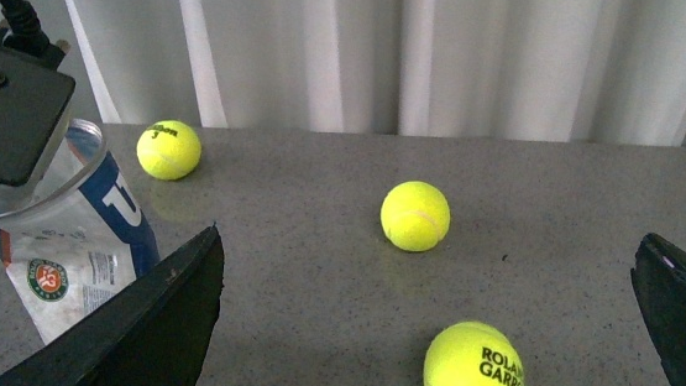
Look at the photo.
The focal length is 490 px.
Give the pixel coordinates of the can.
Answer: (83, 257)
